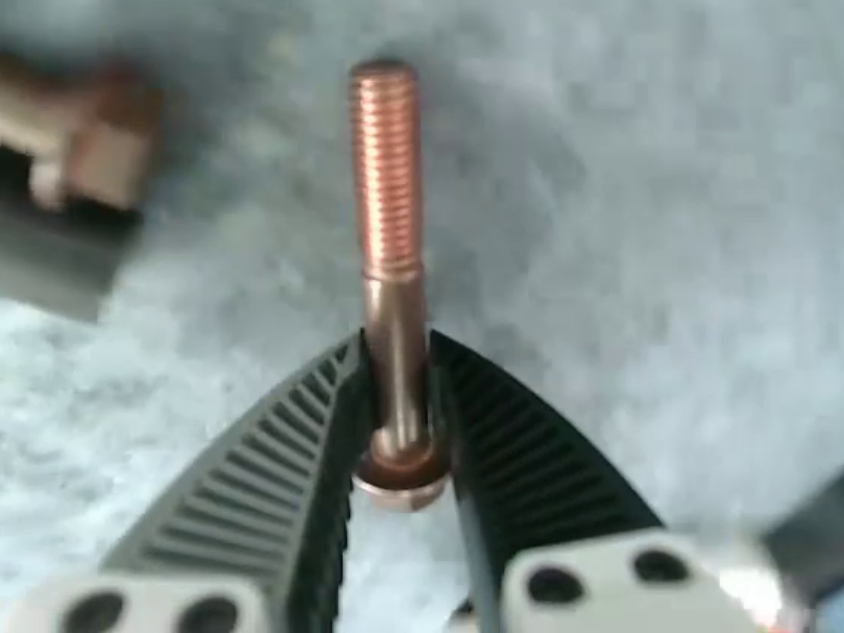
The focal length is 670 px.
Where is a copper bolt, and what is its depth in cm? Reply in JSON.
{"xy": [386, 169], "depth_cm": 10.1}
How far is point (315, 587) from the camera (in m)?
0.082
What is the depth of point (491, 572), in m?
0.080
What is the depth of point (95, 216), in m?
0.099
